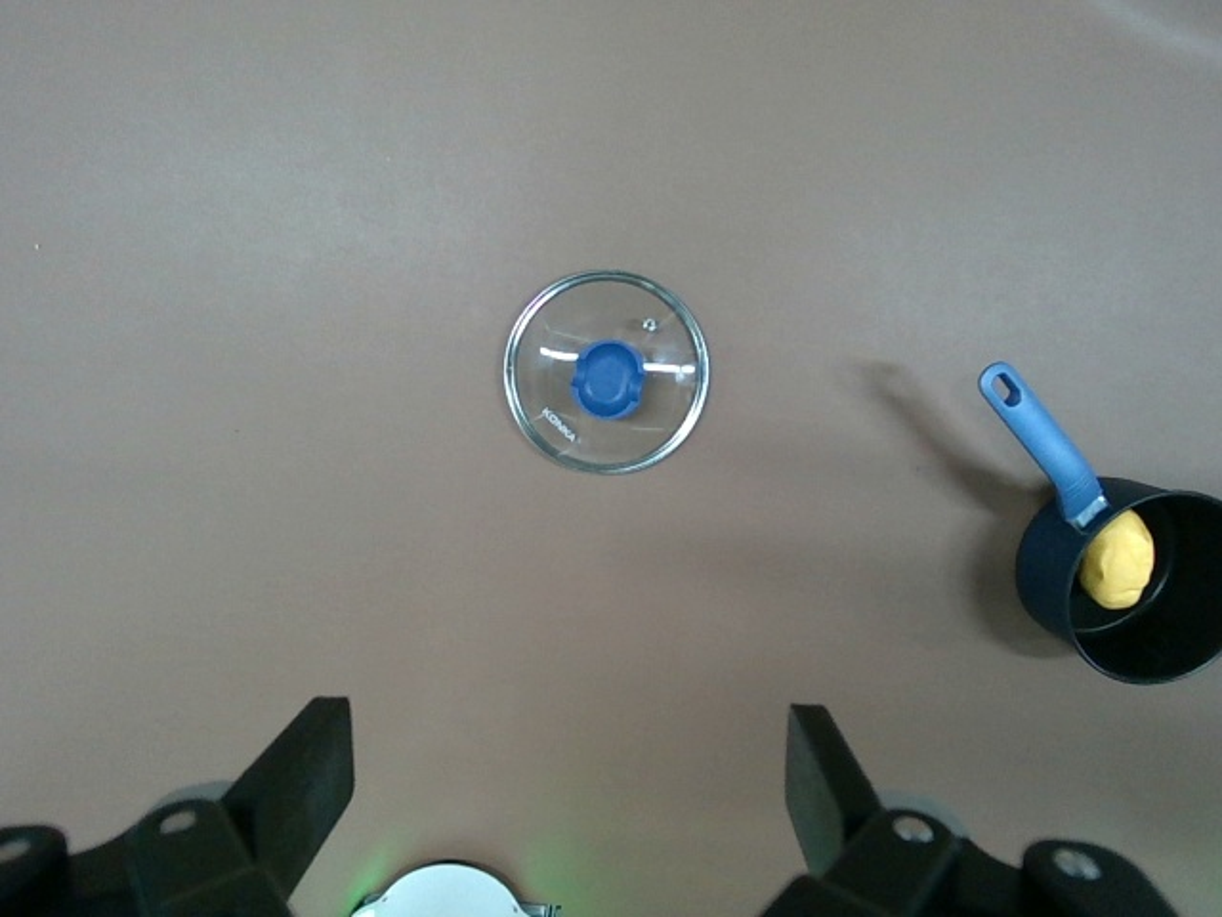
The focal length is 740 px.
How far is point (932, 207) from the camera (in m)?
0.62
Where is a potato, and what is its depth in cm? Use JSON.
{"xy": [1117, 560], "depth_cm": 63.2}
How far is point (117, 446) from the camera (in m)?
0.62
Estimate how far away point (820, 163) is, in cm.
61.1
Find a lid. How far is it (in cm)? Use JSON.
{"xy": [608, 373], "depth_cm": 57.1}
